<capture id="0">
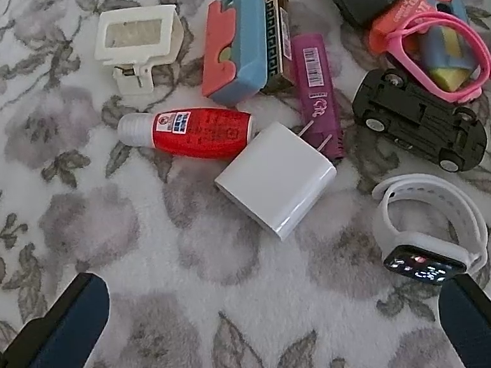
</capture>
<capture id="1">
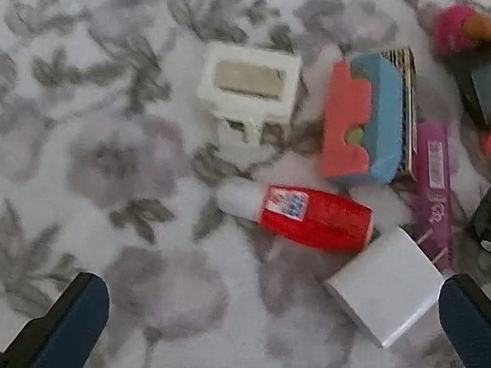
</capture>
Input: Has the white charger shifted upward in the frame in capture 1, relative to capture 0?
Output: No
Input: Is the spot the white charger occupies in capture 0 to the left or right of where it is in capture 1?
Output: Left
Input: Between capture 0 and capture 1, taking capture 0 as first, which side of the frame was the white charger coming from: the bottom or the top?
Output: The top
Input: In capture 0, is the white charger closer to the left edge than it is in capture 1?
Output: Yes
